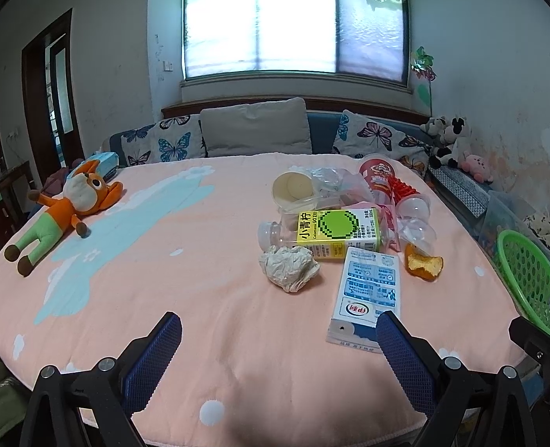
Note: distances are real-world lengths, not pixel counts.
For the log: distance between the spot at pixel (341, 409) and the spot at pixel (320, 161)? Roughly is fine.
Answer:
Going straight from the spot at pixel (341, 409) to the spot at pixel (320, 161) covers 60 centimeters.
Point to a crumpled paper ball.
Answer:
(290, 267)
